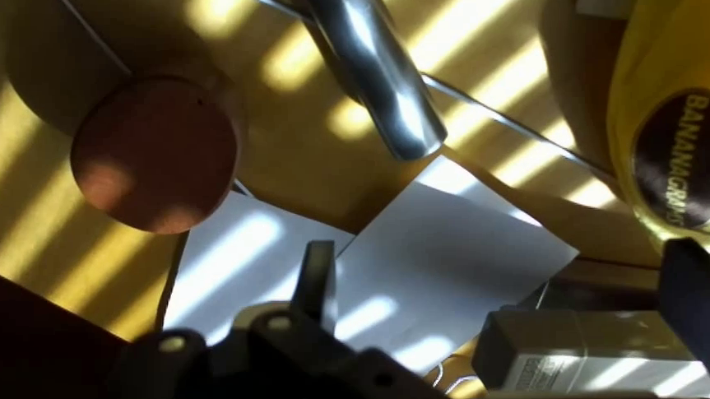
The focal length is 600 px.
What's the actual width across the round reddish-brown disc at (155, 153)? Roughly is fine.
5 cm
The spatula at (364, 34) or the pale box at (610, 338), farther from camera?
the pale box
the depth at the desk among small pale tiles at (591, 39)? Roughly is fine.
20 cm
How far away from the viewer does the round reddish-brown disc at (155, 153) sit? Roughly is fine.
20 cm
